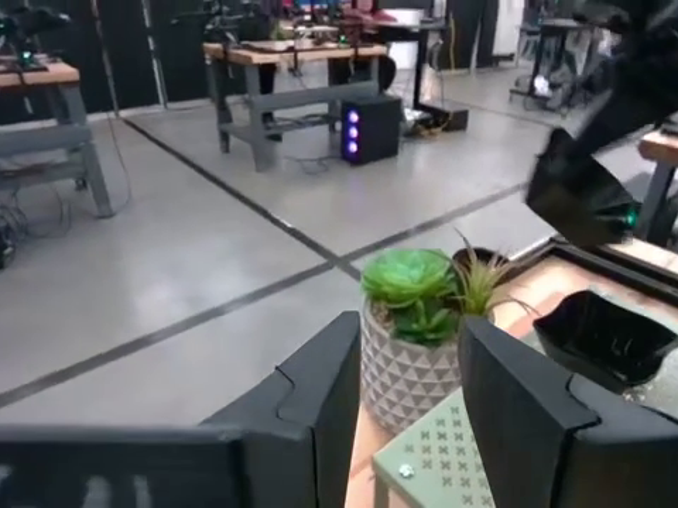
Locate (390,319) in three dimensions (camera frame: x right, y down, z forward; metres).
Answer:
(0.050, 0.063, 0.437)

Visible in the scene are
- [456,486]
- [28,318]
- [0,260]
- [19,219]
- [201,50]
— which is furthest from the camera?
[201,50]

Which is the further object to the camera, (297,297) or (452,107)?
(452,107)

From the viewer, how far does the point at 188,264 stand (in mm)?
2382

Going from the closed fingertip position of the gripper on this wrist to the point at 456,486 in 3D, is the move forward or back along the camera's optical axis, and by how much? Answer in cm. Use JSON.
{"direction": "forward", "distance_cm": 16.6}

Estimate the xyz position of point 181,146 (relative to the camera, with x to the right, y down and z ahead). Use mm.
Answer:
(-1346, -929, 4056)

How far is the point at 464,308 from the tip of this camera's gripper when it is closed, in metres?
0.331

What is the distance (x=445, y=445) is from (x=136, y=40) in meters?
5.157

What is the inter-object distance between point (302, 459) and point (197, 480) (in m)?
0.017

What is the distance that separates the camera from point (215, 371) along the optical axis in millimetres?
1727

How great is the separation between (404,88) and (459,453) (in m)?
5.301

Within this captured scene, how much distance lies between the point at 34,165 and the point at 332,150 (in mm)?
2138

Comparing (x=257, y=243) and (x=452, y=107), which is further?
(x=452, y=107)

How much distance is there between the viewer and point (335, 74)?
12.822 ft

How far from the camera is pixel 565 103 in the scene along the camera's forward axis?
17.916 ft

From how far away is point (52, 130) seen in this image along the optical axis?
2.582m

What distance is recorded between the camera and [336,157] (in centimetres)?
389.0

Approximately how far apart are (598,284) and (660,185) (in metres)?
1.186

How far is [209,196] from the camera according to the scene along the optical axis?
3.141m

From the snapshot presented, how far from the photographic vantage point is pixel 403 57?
511.8cm

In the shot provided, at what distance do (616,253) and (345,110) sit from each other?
10.177ft

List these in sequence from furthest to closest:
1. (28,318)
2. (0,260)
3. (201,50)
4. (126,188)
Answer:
(201,50), (126,188), (0,260), (28,318)

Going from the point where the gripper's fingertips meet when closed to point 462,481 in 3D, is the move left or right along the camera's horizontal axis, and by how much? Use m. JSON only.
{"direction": "right", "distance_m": 0.058}

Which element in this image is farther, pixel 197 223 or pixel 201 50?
pixel 201 50

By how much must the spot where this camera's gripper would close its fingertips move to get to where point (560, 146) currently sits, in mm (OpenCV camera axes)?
(152, -104, 233)

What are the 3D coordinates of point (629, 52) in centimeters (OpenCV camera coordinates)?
(20.4, -14.2, 30.4)

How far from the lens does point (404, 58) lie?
514.5cm
